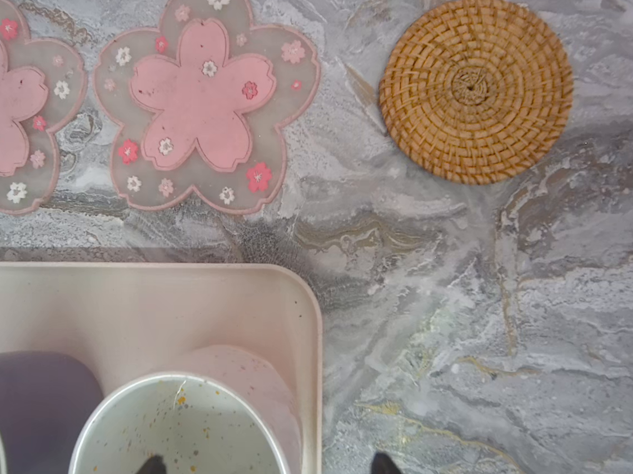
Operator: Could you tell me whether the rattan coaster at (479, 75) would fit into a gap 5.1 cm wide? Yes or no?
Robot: no
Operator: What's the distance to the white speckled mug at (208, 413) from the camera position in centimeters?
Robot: 22.9
